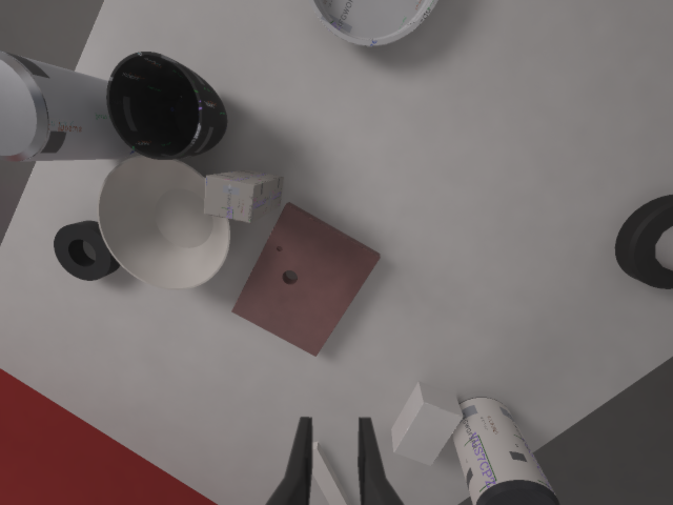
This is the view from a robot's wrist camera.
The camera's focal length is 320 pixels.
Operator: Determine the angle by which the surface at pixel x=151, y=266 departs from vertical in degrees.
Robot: 41 deg
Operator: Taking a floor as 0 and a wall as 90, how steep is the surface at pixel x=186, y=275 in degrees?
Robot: 49 deg
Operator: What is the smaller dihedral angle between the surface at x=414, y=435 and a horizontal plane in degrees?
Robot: 0 deg
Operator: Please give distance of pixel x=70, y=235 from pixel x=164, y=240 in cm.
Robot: 10.0 centimeters
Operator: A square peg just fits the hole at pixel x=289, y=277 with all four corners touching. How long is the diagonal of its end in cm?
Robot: 1.7 centimeters
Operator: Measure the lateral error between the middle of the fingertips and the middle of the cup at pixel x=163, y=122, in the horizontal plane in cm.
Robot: 21.4 centimeters
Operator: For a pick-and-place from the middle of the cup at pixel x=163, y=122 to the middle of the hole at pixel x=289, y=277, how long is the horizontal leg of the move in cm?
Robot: 18.3 centimeters
